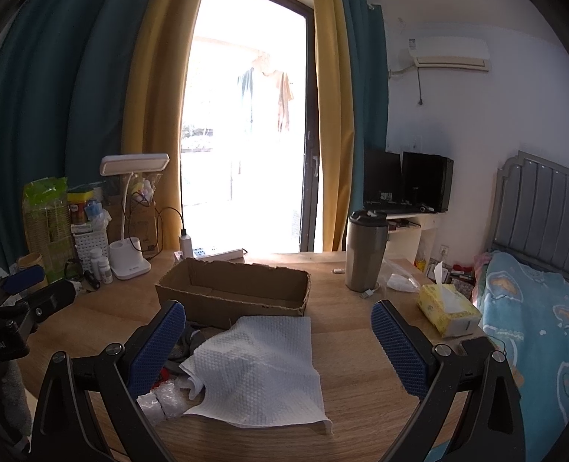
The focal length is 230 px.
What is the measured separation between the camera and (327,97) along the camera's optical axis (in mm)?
976

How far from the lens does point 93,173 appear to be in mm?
565

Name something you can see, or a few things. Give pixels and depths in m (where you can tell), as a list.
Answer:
- white paper towel [258, 370]: 0.217 m
- bed [533, 315]
- open cardboard box [235, 289]: 0.451 m
- yellow tissue box [448, 311]: 0.293 m
- steel tumbler [366, 252]: 0.435 m

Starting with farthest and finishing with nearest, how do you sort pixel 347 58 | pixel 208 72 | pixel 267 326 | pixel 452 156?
pixel 452 156 > pixel 208 72 > pixel 347 58 > pixel 267 326

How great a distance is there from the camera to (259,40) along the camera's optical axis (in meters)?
1.41

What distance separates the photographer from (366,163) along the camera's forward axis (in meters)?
1.57

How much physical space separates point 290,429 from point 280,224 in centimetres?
138.1

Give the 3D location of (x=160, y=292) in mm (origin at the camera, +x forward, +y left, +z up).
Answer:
(342, 213, -106)

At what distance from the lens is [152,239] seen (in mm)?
609

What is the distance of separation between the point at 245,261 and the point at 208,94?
1.44 metres

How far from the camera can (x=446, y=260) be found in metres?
1.73

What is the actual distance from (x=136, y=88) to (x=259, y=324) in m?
0.77

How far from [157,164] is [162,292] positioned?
0.878 ft

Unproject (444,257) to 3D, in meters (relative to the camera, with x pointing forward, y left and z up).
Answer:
(1.740, -1.493, -0.237)

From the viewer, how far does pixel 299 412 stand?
0.18 meters

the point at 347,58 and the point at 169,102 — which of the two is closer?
the point at 169,102

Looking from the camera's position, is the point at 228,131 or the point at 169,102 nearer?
the point at 169,102

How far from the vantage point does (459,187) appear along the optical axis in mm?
1535
